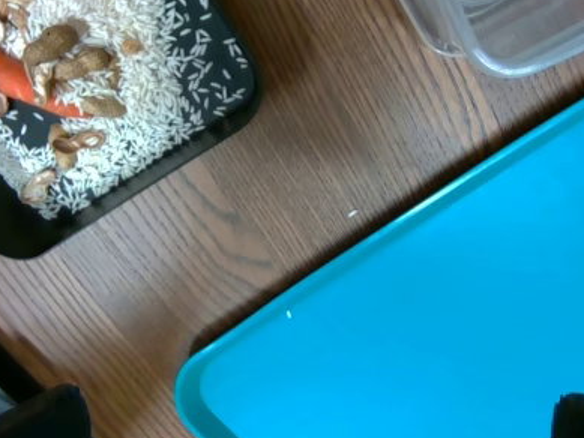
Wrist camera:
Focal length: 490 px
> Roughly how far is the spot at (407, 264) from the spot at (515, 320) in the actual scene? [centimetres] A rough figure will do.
Roughly 9 cm.
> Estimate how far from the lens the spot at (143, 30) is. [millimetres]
272 mm, roughly.
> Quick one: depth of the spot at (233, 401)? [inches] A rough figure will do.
The depth is 14 in.
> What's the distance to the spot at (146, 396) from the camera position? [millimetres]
Depth: 362 mm.
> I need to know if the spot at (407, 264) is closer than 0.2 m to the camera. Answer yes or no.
no
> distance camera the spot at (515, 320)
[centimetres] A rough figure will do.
Roughly 32 cm from the viewpoint.
